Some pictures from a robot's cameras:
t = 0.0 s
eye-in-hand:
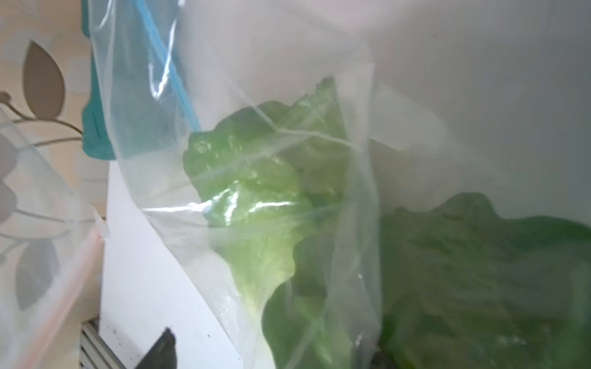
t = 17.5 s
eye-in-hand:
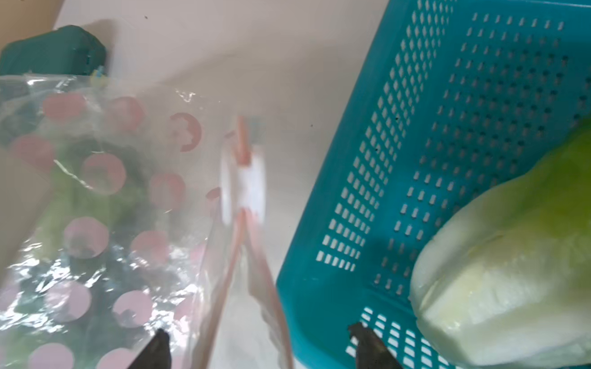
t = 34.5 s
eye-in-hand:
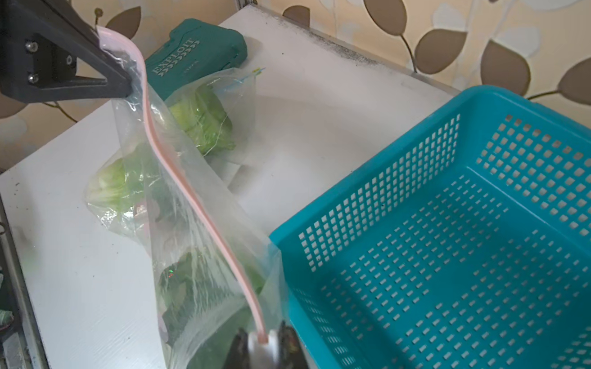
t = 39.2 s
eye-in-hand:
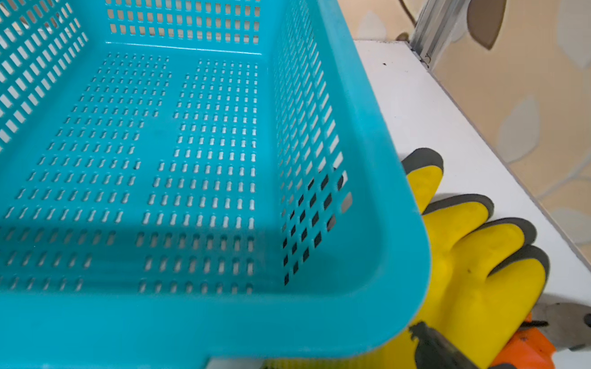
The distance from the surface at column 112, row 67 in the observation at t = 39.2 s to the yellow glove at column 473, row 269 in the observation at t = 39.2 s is 0.349 m.
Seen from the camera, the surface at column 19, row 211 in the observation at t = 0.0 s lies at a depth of 0.429 m.
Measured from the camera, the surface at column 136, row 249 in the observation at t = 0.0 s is 0.416 m away.
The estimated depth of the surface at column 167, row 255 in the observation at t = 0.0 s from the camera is 0.368 m.
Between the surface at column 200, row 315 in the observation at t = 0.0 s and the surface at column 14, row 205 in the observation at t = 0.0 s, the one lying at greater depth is the surface at column 14, row 205 in the observation at t = 0.0 s.
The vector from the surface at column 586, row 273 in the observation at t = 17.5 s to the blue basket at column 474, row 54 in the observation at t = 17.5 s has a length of 0.194 m.
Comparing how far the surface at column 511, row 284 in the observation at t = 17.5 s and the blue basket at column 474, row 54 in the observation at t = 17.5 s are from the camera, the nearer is the surface at column 511, row 284 in the observation at t = 17.5 s.
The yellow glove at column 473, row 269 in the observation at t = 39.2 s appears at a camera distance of 0.192 m.
